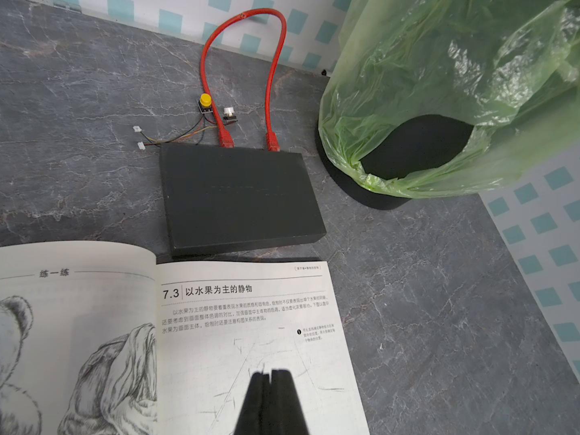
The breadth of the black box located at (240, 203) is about 4.1 inches.
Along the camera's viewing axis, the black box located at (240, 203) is 10.5 inches out.
